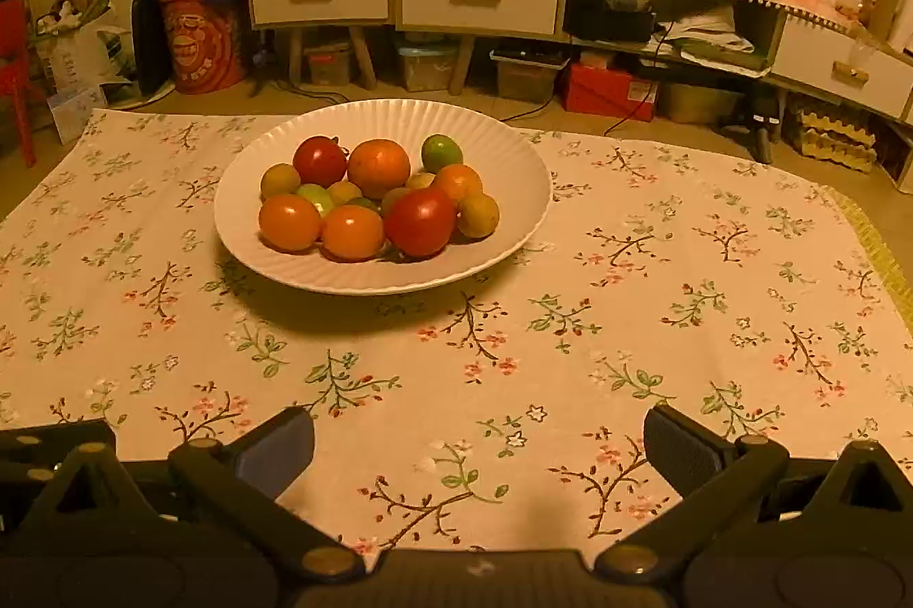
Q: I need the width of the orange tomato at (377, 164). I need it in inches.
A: 1.5 in
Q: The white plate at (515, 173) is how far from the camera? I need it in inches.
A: 13.0 in
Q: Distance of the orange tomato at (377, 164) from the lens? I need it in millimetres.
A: 318 mm
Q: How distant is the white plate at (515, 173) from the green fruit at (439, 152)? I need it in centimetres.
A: 5.2 cm
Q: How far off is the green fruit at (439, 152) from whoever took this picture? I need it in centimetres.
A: 32.5 cm
